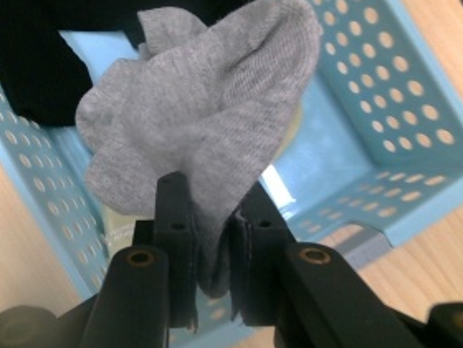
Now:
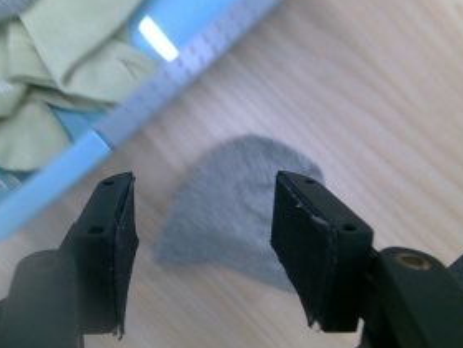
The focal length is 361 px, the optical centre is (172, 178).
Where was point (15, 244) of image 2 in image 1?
hidden
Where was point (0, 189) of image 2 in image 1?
hidden
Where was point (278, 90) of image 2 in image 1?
hidden
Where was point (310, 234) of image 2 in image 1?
on the gripper
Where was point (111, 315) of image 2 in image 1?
on the gripper
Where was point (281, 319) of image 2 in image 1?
out of view
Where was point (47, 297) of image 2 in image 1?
on the gripper
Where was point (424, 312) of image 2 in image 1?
on the gripper
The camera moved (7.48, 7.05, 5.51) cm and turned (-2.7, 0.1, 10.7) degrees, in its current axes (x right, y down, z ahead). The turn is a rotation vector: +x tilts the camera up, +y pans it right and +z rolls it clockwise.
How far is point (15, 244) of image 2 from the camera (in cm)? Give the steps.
In image 1: hidden, so can't triangulate
Depth by eye ~ 21.2 cm
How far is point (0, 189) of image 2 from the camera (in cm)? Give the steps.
In image 1: hidden, so can't triangulate
Depth by eye ~ 16.7 cm
